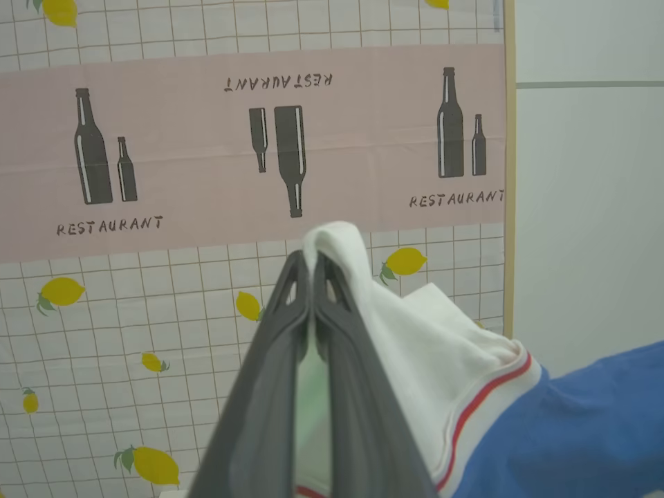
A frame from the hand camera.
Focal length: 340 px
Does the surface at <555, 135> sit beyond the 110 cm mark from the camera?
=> No
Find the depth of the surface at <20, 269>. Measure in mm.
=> 505 mm
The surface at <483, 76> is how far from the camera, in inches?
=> 22.7 in
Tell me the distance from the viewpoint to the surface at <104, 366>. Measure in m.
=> 0.558 m
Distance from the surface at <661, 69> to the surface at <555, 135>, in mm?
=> 322 mm
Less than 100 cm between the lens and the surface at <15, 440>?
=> Yes
